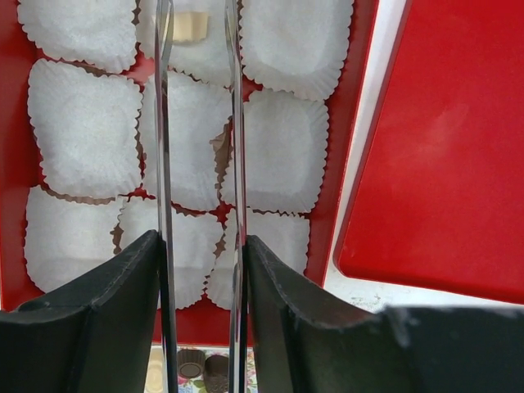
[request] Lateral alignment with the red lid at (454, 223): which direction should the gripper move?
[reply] right
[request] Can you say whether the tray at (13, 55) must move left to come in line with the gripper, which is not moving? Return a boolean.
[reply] false
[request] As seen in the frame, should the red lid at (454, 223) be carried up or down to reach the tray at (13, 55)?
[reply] up
